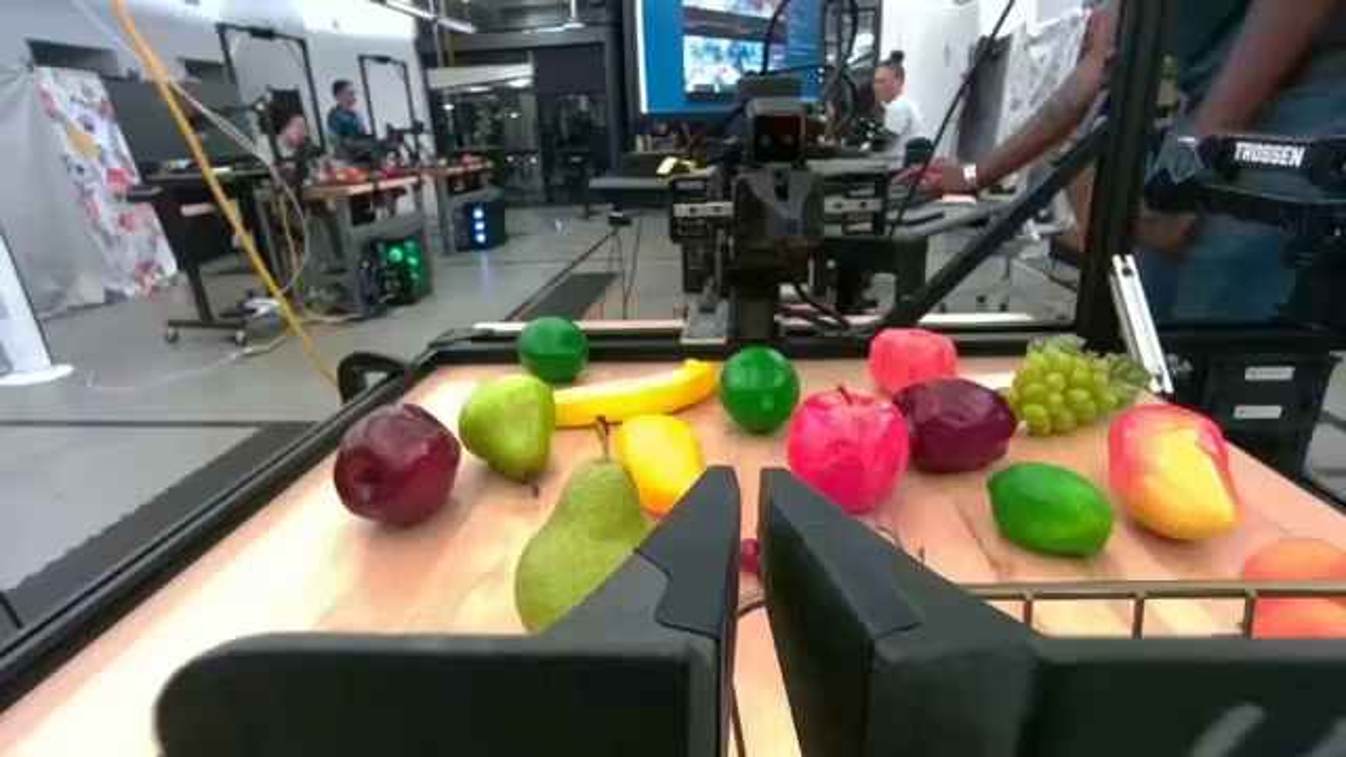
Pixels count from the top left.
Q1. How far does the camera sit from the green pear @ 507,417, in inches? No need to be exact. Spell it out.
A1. Twenty inches.

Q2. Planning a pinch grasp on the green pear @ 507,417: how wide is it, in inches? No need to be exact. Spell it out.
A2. Three inches.

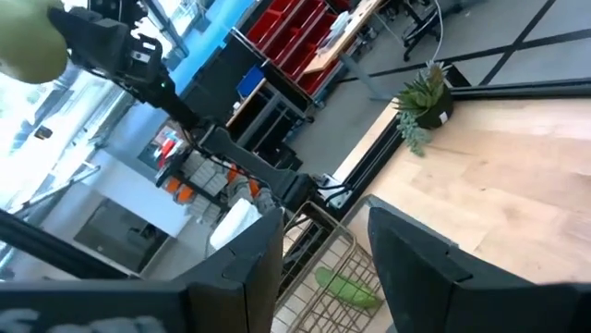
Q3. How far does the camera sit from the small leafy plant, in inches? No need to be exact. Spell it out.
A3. Twenty-two inches.

